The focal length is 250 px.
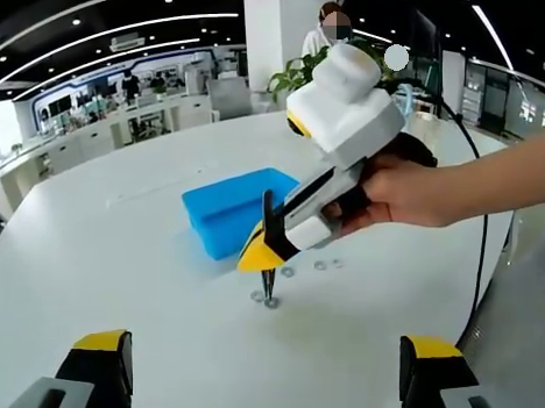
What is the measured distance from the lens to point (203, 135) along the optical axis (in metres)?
0.902

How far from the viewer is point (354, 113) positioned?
14.6 centimetres

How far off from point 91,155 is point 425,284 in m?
2.637

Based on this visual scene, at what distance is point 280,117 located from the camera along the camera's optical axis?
108.8cm

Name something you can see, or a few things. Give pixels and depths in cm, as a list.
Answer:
- tweezers [266, 284]: 23.9 cm

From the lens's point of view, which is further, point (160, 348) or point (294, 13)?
point (294, 13)

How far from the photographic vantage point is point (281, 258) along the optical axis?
0.198m

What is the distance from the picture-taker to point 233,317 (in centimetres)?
23.5

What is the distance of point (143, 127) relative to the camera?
3772 millimetres

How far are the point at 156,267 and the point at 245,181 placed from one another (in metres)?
0.203

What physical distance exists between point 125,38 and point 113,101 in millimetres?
1348

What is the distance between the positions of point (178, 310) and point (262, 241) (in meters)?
0.137

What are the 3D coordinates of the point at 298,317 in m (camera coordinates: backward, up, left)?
(-0.232, -0.116, -0.027)

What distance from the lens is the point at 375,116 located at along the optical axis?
144mm

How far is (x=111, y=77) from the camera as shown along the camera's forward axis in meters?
3.838

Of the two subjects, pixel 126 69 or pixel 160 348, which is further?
pixel 126 69

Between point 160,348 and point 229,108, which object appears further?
point 229,108

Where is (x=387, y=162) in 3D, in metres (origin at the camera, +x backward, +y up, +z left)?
(-0.177, 0.034, -0.090)
